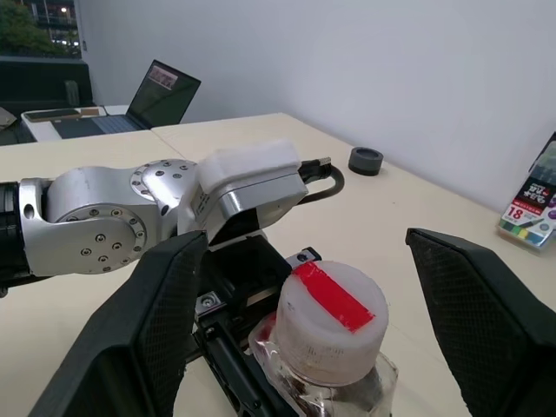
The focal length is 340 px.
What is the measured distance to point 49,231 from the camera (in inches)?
7.43

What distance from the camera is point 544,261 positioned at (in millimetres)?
503

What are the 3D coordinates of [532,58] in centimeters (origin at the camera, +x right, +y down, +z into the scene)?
(41.4, -24.0, 54.2)

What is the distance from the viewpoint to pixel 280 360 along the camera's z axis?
0.14 m

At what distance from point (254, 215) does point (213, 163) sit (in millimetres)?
29

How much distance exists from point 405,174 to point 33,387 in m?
0.69

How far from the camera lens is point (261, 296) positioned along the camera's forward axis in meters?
0.17

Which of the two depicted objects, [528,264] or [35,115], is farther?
[35,115]

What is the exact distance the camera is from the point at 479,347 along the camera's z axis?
0.07 m

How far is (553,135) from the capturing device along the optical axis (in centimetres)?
53.0

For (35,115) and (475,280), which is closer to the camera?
(475,280)

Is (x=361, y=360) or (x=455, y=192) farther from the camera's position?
(x=455, y=192)

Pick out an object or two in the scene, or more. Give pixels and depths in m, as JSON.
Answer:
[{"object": "ribbed pale cap", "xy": [335, 321], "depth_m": 0.114}]

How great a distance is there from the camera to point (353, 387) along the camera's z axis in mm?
125

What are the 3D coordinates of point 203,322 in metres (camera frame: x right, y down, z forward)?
(-0.032, 0.053, 0.159)

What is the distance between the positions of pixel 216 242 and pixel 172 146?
55.7 centimetres

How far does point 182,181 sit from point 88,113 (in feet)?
3.52

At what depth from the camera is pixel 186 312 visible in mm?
82
